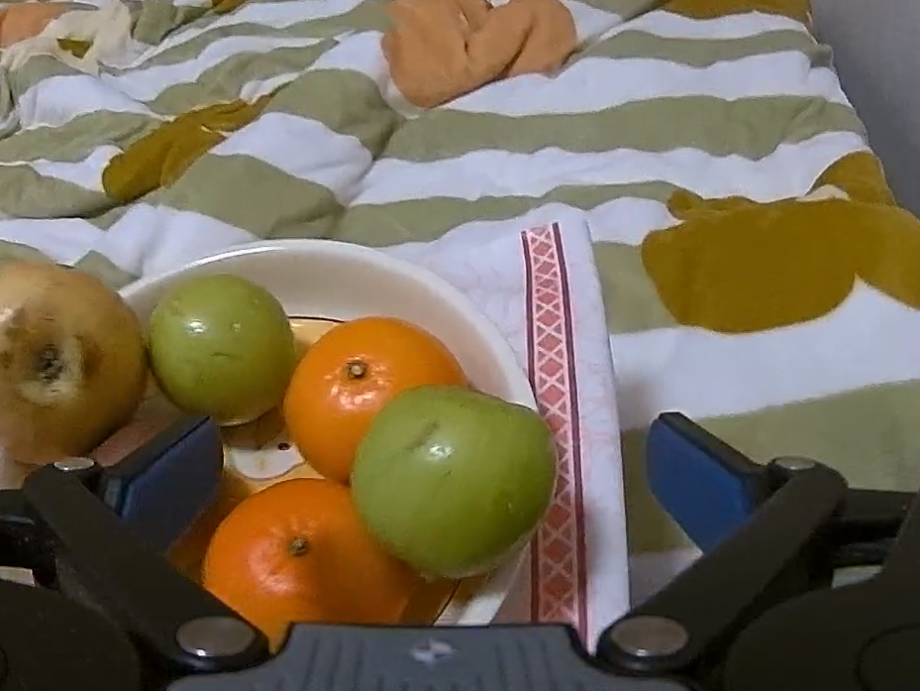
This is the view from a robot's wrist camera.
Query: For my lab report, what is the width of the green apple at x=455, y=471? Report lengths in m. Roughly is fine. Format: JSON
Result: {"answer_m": 0.05}
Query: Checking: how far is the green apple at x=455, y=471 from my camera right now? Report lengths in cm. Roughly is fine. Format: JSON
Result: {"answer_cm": 17}
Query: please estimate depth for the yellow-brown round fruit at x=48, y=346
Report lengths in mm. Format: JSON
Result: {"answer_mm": 209}
